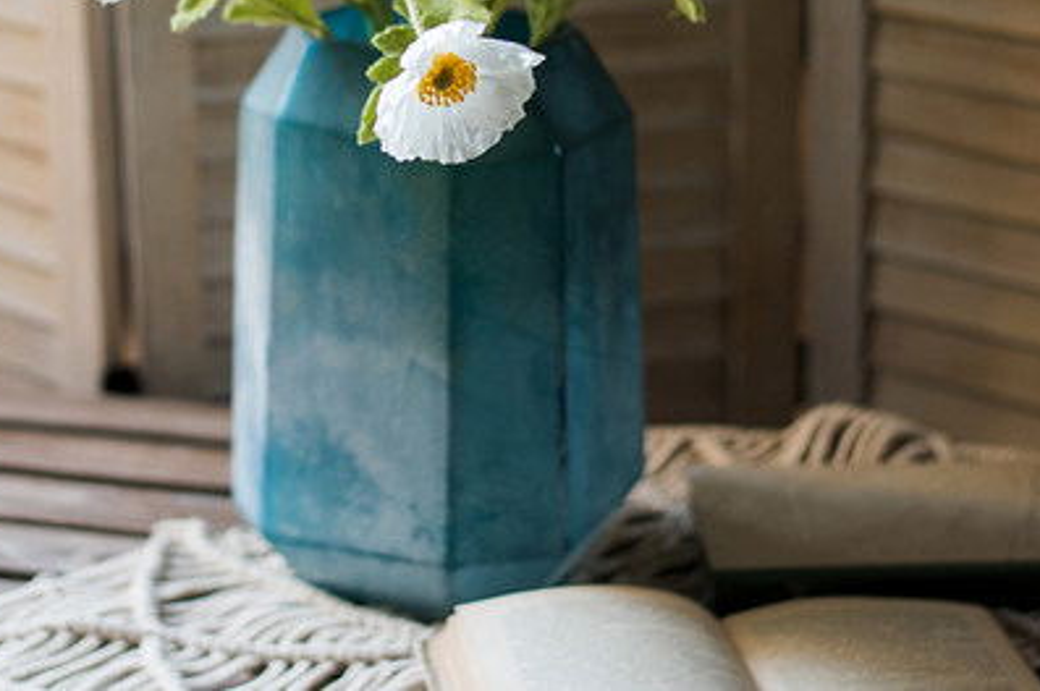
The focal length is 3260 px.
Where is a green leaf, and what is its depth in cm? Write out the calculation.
Position in the image: (449, 6)
Opposite edges: (415, 1), (488, 11)
Size in the image = sqrt((488 - 415)**2 + (11 - 1)**2) = 74 px
Physical size ~ 3.3 cm
Depth = focal length * physical size / size in the image = 3260 * 3.3 / 74 = 145.4 cm
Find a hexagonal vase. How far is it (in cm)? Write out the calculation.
Position in the image: (433, 331)
Opposite edges: (360, 17), (438, 613)
Size in the image = sqrt((438 - 360)**2 + (613 - 17)**2) = 601 px
Physical size ~ 28.3 cm
Depth = focal length * physical size / size in the image = 3260 * 28.3 / 601 = 153.5 cm
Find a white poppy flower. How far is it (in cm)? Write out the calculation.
Position in the image: (454, 95)
Opposite edges: (381, 145), (527, 48)
Size in the image = sqrt((527 - 381)**2 + (145 - 48)**2) = 175 px
Physical size ~ 7.3 cm
Depth = focal length * physical size / size in the image = 3260 * 7.3 / 175 = 136.0 cm
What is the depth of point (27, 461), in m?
1.801
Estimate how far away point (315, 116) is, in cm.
152.5
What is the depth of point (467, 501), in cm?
152.9
